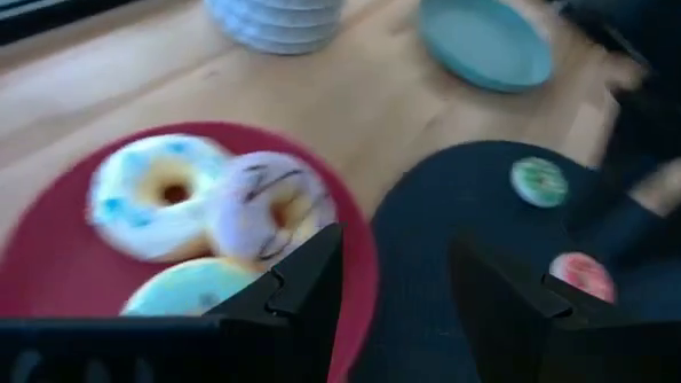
Q: To tow the green-frosted donut at (x=538, y=178) closer to the centre of the photo, which side of it should the rope be tied to, right or left?
A: Left
Q: If this picture were rotated 90 degrees counterclockwise, which of the green-frosted donut at (x=538, y=178) or the red mini donut at (x=576, y=268) would be further left?
A: The green-frosted donut
Q: Split the photo with one vertical cut so the green-frosted donut at (x=538, y=178) and the cream donut at (x=153, y=180) land in different parts: is the green-frosted donut at (x=538, y=178) in the right or left part?
A: Right
Q: Taking x to grow rightward, would the offset dx = x_object - x_centre for the cream donut at (x=153, y=180) be negative or positive?
A: Negative
Q: To centre the red plate at (x=66, y=278) in a zoomed-in view, which direction should the image itself be dragged, left or right?
A: Right
Q: To push the red plate at (x=66, y=278) off the farther of the photo's left and right edges, which side of it do I poke, left or right?
A: Left
